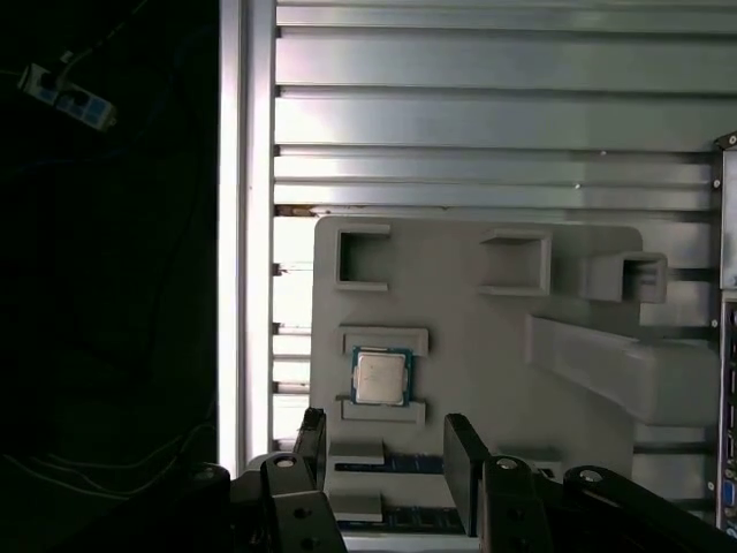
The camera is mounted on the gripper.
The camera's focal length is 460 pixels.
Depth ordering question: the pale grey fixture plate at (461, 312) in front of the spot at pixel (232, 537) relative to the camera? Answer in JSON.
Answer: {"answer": false}
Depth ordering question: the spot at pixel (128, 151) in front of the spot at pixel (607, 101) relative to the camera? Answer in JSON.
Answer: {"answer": false}
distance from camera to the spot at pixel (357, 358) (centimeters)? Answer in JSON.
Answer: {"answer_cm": 29.1}
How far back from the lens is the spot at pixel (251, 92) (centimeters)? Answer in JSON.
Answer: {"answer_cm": 30.7}
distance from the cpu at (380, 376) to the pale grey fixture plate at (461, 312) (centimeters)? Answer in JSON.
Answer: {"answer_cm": 6.7}
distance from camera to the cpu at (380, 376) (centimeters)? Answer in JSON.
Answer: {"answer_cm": 29.0}
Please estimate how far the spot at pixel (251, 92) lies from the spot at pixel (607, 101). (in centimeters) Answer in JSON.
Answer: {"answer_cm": 24.0}
